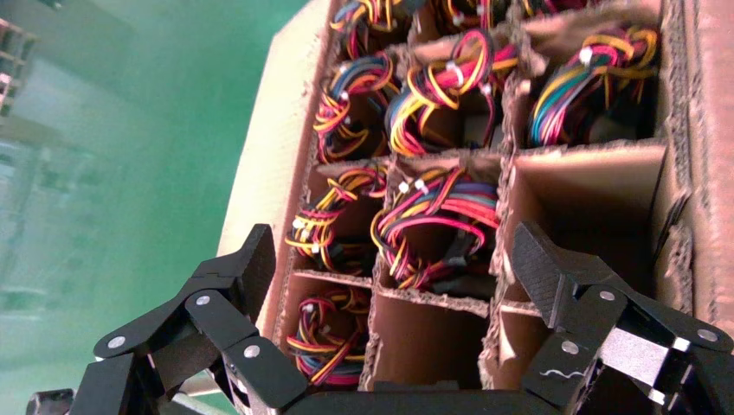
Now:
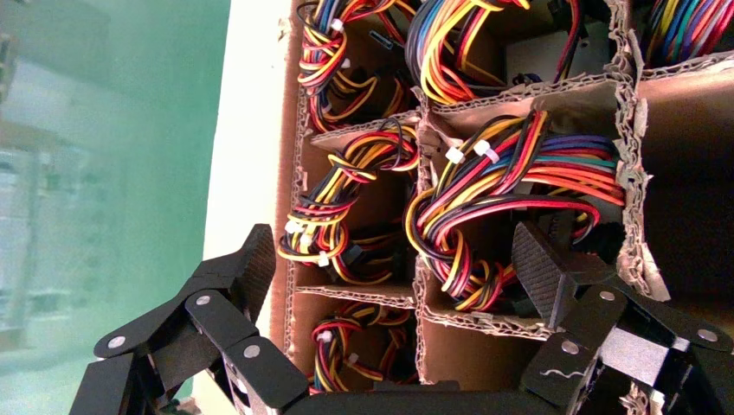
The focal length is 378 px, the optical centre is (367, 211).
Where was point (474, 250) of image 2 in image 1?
[414, 250]
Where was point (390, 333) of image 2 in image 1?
[356, 319]
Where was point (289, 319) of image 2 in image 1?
[284, 292]
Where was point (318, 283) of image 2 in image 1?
[308, 267]
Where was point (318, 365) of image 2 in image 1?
[301, 326]
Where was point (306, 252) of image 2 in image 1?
[304, 241]
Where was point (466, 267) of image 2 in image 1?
[405, 259]
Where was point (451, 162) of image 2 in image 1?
[401, 191]
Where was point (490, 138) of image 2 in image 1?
[426, 180]
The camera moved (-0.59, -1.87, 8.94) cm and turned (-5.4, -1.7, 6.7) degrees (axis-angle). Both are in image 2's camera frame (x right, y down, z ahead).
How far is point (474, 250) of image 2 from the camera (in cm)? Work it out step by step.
Match in image 1: (414, 250)
Lens distortion: small
Corrected for the turn = (414, 250) rotated by (5.4, 1.7, -6.7) degrees = (427, 208)
Parallax in x = 427 - 474 = -47 px
Pixels from centre = 427 - 367 = 60 px
Depth = (focal length · move right - pixels from centre · move ahead) / parallax = (378 · (-0.59) - 60 · 8.94) / (-47) = (-223.02 - 536.4) / (-47) = -759.42 / (-47) = 16.2 cm
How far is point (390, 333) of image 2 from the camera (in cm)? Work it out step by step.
Match in image 1: (356, 319)
Lens distortion: small
Corrected for the turn = (356, 319) rotated by (5.4, 1.7, -6.7) degrees = (378, 281)
Parallax in y = 281 - 333 = -52 px
Pixels from centre = 281 - 211 = 70 px
Depth = (focal length · move down - pixels from centre · move ahead) / parallax = (378 · (-1.87) - 70 · 8.94) / (-52) = (-706.86 - 625.8) / (-52) = -1332.66 / (-52) = 25.6 cm
